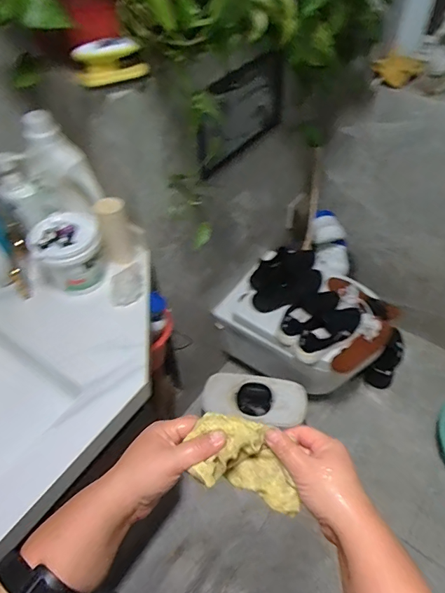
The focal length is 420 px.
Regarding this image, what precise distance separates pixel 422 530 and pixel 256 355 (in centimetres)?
82.3

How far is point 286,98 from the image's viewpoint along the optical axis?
1202mm

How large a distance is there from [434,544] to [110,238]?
4.201 feet

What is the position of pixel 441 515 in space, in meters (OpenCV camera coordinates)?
(0.688, 0.689, 1.267)

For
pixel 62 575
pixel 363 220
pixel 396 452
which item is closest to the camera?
pixel 62 575

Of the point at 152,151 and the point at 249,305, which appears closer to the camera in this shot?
the point at 152,151

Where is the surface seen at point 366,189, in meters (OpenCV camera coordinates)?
(0.522, -0.386, 1.484)

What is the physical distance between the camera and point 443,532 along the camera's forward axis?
1243 millimetres

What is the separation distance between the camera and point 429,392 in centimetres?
157.7

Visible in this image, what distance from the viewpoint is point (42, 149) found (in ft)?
2.573

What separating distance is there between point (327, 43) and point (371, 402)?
119.4 cm

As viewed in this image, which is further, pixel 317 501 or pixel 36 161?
pixel 36 161

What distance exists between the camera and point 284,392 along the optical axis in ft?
4.171

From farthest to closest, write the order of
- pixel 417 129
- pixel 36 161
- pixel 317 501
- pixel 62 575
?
1. pixel 417 129
2. pixel 36 161
3. pixel 317 501
4. pixel 62 575

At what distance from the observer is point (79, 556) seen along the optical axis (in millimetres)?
354

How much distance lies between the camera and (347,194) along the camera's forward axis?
1.520m

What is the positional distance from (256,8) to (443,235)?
3.484ft

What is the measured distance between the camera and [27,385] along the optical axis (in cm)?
83.8

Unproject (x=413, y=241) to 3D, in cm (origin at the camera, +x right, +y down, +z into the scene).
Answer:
(71.9, -20.6, 153.0)

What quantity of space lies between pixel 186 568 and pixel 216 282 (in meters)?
0.860

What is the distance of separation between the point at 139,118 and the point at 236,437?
0.634m

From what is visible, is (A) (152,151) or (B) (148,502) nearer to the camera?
(B) (148,502)

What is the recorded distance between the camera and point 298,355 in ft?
3.856
